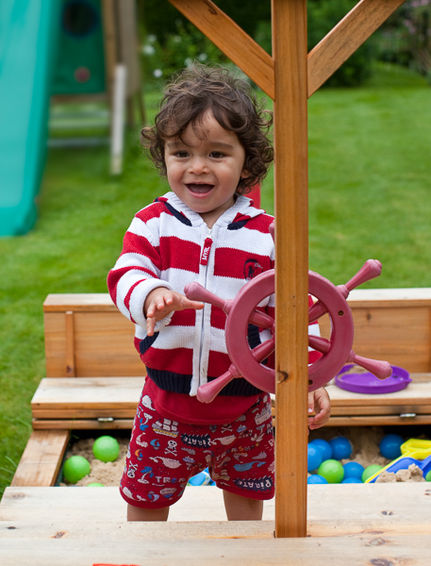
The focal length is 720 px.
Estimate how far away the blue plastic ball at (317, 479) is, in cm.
236.5
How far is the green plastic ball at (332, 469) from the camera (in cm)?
242.0
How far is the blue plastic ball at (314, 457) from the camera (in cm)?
248.0
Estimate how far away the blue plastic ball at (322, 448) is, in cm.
252.9
